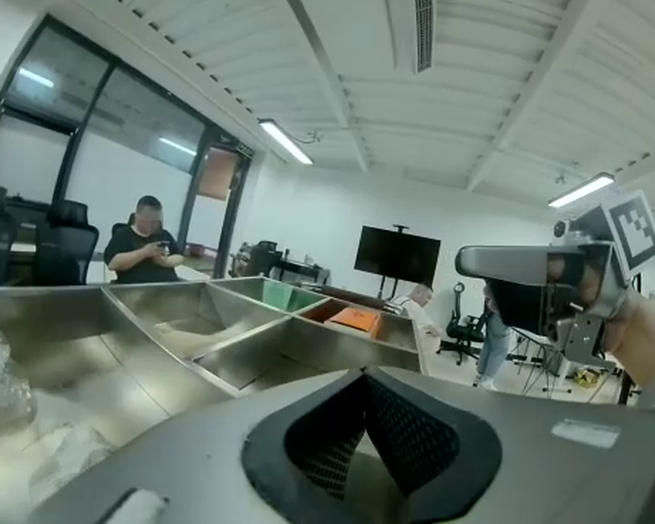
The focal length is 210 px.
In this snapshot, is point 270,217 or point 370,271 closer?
point 370,271

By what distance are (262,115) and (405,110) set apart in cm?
199.8

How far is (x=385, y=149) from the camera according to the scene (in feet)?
9.358

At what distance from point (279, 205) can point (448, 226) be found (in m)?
2.942

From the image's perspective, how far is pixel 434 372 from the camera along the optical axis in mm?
2299

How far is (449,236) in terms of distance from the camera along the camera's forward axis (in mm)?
3035

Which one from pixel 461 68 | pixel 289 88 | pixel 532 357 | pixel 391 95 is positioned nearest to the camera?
pixel 461 68

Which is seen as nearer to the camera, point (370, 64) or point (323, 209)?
point (370, 64)

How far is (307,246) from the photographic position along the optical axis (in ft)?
12.124

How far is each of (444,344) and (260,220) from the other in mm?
3577

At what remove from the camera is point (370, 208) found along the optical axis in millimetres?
3402

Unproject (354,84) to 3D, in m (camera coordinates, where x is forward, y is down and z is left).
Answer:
(1.711, -1.747, -0.225)

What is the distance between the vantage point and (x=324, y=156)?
3.407 meters

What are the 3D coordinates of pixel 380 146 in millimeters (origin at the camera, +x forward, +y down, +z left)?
(2802, -1681, -740)

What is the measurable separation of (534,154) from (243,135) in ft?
13.049

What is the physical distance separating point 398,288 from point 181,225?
3.224 meters

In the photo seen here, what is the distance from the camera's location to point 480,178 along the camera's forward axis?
2.491 m

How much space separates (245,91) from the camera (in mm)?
2129

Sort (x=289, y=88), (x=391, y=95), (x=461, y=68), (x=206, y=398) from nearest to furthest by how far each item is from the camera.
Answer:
(x=206, y=398), (x=461, y=68), (x=391, y=95), (x=289, y=88)

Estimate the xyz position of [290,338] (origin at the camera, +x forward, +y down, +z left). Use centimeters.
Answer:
(35.4, 13.0, 6.4)

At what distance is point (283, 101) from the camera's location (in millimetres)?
2245

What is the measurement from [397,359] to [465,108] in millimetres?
2416
